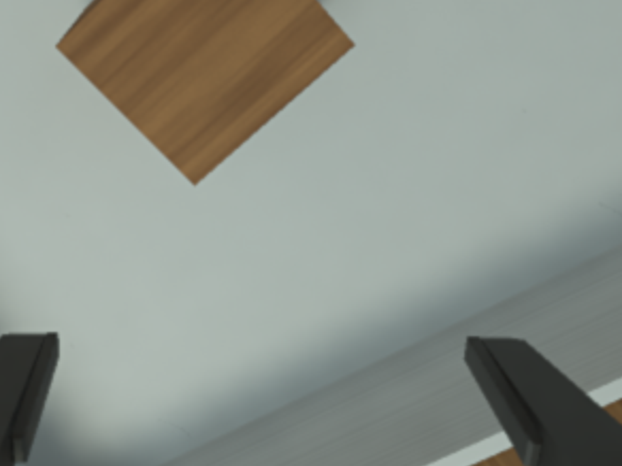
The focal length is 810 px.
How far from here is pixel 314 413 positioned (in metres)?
0.306

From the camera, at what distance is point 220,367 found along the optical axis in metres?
0.307

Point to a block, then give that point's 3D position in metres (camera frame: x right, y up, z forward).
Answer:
(203, 37), at (-0.027, 0.048, 0.195)

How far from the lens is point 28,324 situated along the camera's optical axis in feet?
0.947

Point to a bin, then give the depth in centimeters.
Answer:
(299,313), 30.2 centimeters

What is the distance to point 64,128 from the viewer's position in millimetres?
261

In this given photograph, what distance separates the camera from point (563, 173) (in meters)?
0.294

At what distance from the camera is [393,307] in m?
0.306

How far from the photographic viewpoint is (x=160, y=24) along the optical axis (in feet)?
0.631

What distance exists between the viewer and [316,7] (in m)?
0.197
